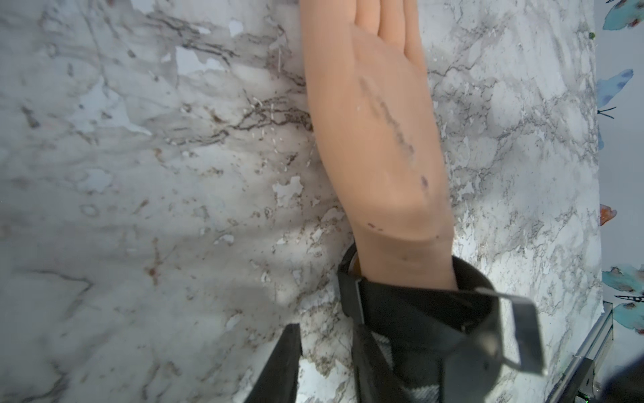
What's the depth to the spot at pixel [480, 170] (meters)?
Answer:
Roughly 0.201 m
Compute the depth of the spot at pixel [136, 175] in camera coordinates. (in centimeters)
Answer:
Roughly 7.9 cm
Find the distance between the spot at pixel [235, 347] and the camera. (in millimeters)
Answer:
Roughly 96 mm
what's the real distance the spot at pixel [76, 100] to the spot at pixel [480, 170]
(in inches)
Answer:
Roughly 10.0 in
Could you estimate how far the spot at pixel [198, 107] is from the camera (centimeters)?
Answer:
Roughly 8.9 cm
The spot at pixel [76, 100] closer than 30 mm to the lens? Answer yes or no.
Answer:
No
